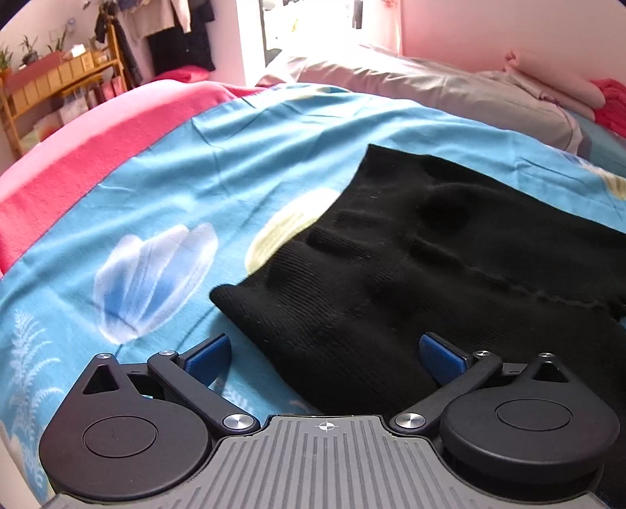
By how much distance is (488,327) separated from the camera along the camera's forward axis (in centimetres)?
14.7

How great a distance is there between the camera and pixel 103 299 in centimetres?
16.5

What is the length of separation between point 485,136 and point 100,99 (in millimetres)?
1689

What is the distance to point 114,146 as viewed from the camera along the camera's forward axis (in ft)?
0.870

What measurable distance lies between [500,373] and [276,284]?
120 millimetres

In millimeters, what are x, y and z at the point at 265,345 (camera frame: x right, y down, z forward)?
(-27, 37, 131)

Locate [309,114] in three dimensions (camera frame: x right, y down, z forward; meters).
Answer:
(-0.020, -0.220, 0.388)

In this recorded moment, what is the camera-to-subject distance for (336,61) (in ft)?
2.609

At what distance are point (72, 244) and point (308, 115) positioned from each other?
1.123 ft

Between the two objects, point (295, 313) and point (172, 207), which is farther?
point (172, 207)

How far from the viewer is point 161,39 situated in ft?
3.972

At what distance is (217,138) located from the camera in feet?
1.085

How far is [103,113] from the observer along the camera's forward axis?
1.034 feet

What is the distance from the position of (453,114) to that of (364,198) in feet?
2.266

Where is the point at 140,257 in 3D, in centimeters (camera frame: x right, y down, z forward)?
(-14.1, -0.6, 19.5)

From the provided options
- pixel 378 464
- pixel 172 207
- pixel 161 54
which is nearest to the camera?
pixel 378 464

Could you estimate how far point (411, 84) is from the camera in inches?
28.07

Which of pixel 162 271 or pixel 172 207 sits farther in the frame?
pixel 172 207

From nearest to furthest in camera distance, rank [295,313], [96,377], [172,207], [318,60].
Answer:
[96,377] < [295,313] < [172,207] < [318,60]

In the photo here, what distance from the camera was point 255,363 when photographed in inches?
5.35

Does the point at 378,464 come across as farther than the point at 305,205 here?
No

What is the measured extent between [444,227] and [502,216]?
6.7 centimetres

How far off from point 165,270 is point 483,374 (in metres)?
0.201
